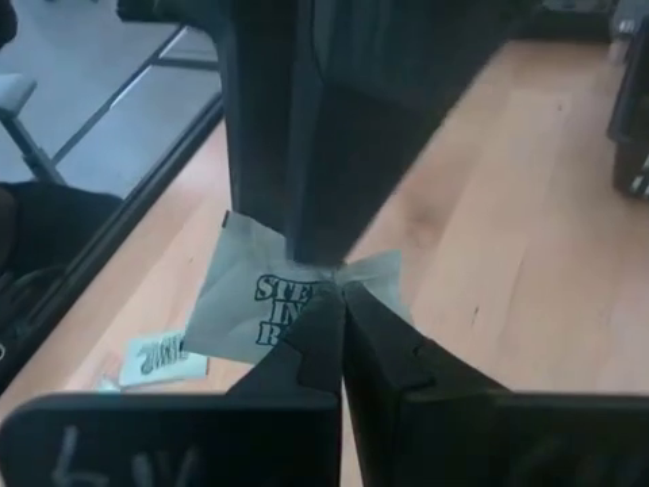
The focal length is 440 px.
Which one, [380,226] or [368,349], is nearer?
[368,349]

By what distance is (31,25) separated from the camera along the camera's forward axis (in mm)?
3241

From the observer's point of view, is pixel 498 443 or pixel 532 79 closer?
pixel 498 443

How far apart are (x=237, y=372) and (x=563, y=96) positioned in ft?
0.989

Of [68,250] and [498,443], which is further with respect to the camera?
[68,250]

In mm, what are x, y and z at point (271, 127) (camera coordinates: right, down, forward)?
(-13, -28, 106)

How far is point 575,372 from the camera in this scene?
22.6cm

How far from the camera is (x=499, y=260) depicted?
0.269 metres

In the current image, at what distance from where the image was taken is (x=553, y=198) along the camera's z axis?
285 millimetres

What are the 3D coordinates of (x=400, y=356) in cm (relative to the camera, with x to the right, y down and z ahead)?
(1.2, 1.8, 7.2)

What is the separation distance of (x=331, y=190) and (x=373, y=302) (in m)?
0.028

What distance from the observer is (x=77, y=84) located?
250.6cm

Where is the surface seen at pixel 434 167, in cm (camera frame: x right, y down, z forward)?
(7.8, -5.5, 32.2)

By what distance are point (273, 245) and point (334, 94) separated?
53mm

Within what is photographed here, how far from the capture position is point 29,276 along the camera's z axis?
31.6 cm

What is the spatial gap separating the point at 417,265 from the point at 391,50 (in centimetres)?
21.8

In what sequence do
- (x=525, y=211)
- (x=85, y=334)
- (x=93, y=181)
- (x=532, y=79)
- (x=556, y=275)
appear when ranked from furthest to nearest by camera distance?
(x=93, y=181) → (x=532, y=79) → (x=85, y=334) → (x=525, y=211) → (x=556, y=275)

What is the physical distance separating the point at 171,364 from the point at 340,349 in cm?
23.2

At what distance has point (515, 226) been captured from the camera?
11.01 inches

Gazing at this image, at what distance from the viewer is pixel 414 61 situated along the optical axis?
0.239 ft

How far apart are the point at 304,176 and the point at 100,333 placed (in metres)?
0.279

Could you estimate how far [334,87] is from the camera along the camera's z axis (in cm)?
7.5

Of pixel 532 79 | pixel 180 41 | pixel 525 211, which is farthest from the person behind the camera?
pixel 180 41
